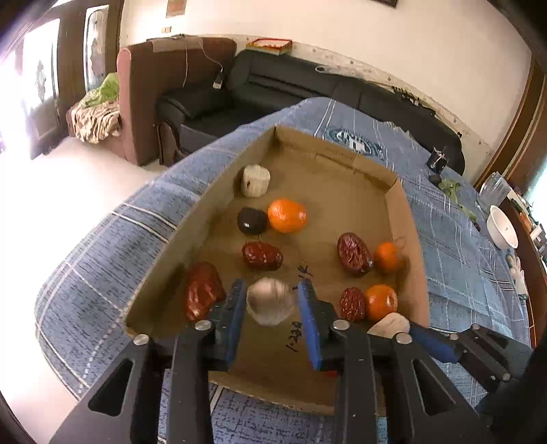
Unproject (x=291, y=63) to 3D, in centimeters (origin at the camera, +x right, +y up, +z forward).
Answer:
(12.9, 112.8, 109.6)

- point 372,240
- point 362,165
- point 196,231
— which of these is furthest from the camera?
point 362,165

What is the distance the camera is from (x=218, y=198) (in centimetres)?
18.2

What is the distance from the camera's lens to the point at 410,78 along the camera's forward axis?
0.95m

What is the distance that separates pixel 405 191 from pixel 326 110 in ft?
1.11

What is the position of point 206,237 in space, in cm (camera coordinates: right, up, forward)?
(-5.6, -0.7, 17.3)

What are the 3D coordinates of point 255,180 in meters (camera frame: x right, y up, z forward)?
(-0.017, 0.049, 0.206)

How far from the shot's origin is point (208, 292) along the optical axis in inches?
4.69

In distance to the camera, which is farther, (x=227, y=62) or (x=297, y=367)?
(x=227, y=62)

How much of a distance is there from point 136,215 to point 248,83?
148.1cm

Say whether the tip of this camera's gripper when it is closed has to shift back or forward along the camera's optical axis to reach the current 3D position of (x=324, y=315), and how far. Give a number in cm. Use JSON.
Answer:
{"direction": "back", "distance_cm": 4.7}

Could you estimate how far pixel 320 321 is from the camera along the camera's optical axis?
0.08m

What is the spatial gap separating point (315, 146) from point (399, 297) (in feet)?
0.74

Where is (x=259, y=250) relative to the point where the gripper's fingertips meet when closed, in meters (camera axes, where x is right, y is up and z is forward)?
(-0.009, 0.020, 0.027)

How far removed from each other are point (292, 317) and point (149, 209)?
157mm

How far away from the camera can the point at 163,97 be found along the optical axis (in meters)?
1.00

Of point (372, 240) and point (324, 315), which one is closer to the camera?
point (324, 315)

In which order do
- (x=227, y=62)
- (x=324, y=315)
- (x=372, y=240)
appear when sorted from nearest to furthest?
(x=324, y=315) < (x=372, y=240) < (x=227, y=62)

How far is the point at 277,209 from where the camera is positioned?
0.18 m

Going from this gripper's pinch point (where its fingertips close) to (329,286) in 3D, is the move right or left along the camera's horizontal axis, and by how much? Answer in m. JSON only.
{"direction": "right", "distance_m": 0.048}

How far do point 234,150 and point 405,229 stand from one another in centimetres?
23.8

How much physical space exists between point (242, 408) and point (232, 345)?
67 millimetres

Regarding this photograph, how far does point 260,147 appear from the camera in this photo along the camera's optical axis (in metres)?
0.25

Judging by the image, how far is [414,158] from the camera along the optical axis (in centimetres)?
47.2

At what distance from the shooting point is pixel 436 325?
16.3cm

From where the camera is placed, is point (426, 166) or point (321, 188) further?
point (426, 166)

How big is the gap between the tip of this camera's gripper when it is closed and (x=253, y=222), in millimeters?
64
